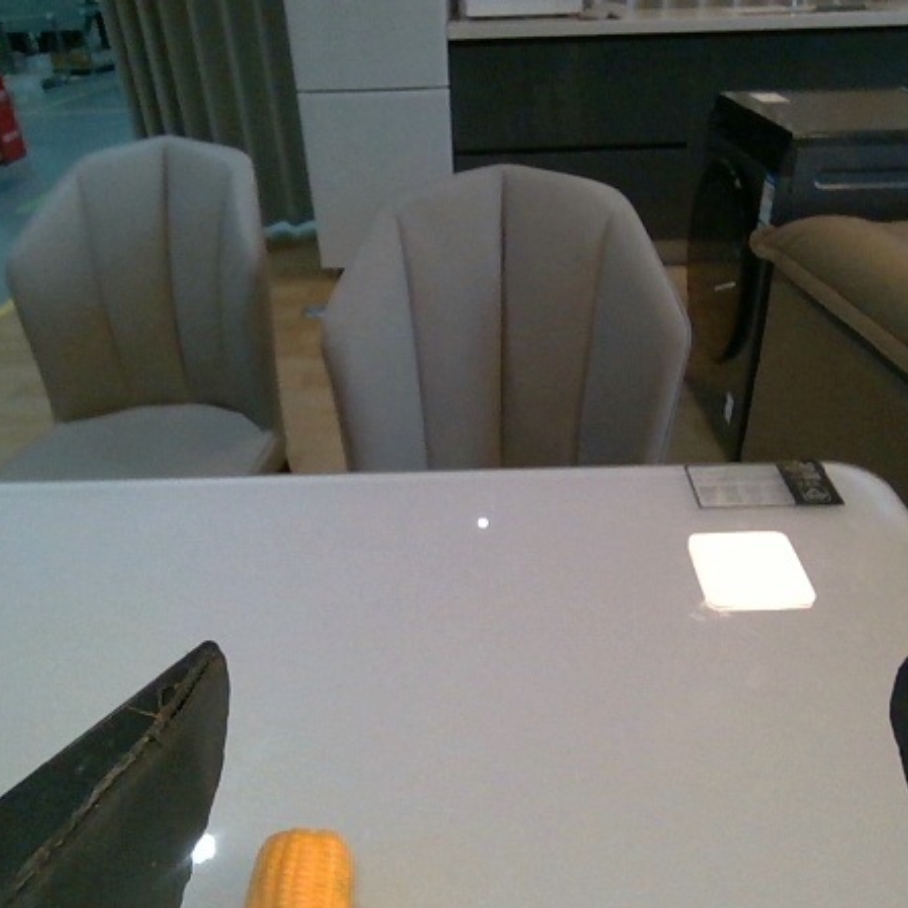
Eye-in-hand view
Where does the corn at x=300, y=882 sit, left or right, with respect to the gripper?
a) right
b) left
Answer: b) left
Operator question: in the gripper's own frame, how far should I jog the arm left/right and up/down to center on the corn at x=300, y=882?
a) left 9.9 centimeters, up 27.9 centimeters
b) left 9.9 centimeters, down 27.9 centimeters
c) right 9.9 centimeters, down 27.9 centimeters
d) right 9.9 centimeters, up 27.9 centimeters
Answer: b) left 9.9 centimeters, down 27.9 centimeters
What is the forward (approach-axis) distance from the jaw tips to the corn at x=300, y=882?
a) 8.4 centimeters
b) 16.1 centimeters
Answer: b) 16.1 centimeters
